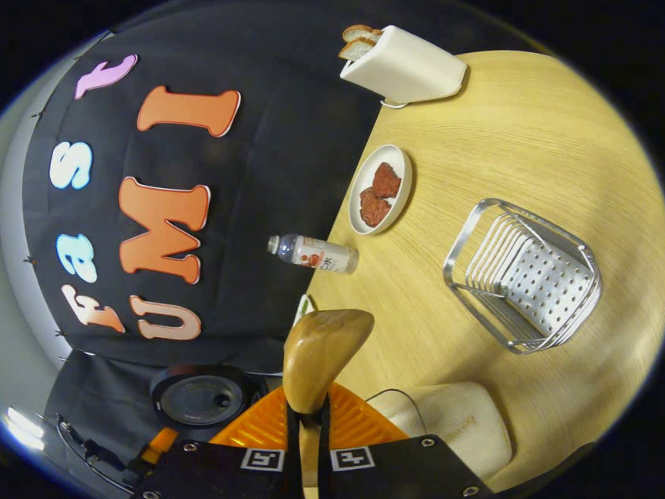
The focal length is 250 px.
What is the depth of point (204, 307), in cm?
85.8
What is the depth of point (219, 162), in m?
0.573
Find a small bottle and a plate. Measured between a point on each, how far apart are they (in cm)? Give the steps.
Small bottle: pixel (301, 250), depth ≈ 47.4 cm
Plate: pixel (390, 154), depth ≈ 40.9 cm
Gap across the image ≈ 27.4 cm
Depth gap = 47.4 - 40.9 = 6.5 cm
Total distance = sqrt(gap across the image^2 + depth gap^2) = sqrt(27.4^2 + 6.5^2) = 28.2 cm
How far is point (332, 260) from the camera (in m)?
0.492
